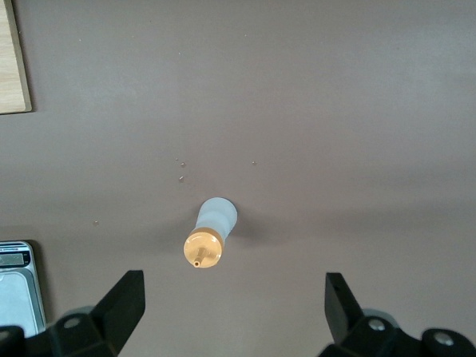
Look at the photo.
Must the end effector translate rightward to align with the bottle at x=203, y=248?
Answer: no
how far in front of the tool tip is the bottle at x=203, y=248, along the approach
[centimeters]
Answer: 25.0 centimeters ahead.
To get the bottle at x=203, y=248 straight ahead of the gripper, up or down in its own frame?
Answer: Move down.
